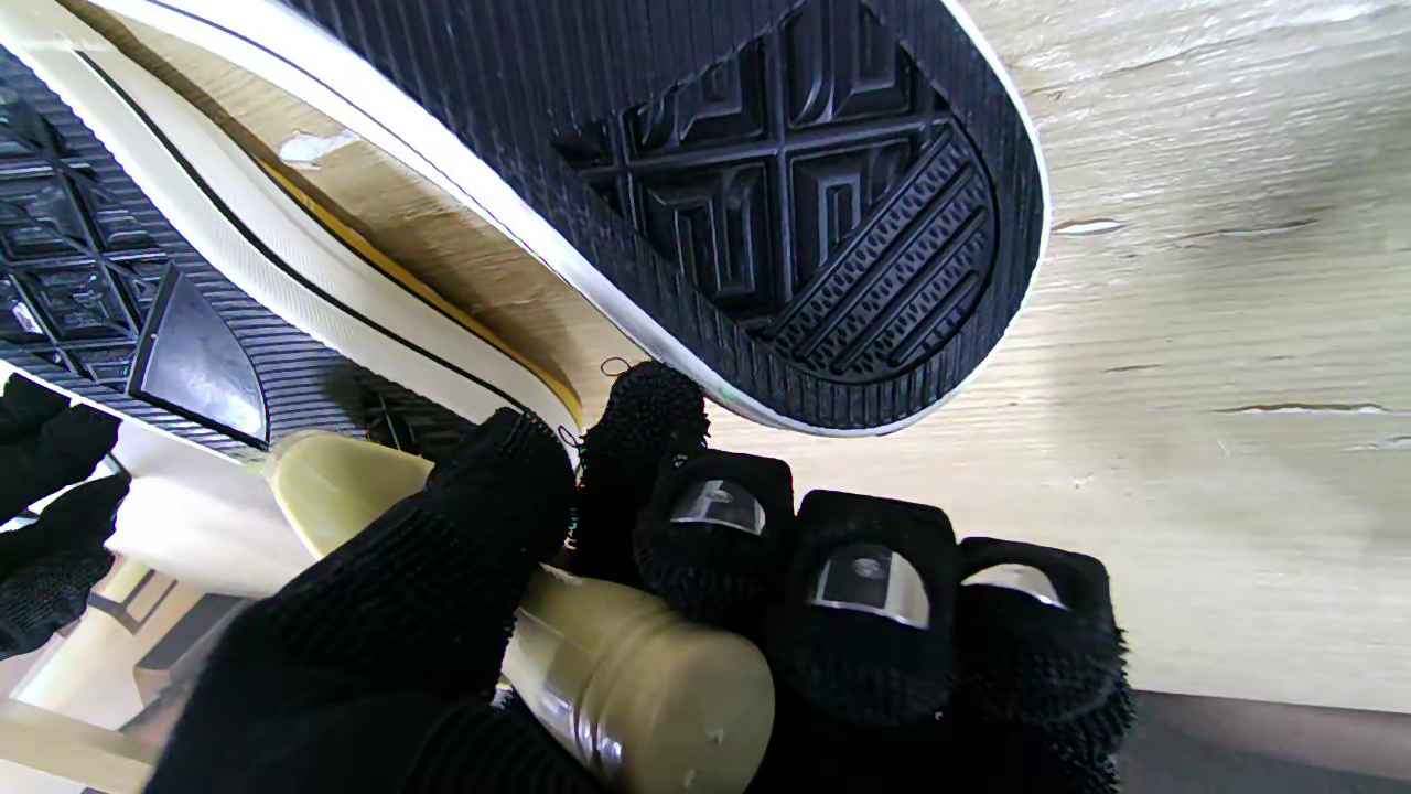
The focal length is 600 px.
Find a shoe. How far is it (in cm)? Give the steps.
Location: (207, 312)
Endpoints: (141, 421), (308, 199)
Span in the image = √((308 - 141)² + (421 - 199)²) = 278 px
Actual span ≈ 7.7 cm
Depth = focal length · actual span / span in the image = 600 · 7.7 / 278 = 16.6 cm
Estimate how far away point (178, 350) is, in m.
0.156
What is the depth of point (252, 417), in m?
0.167
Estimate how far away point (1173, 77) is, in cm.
10.4
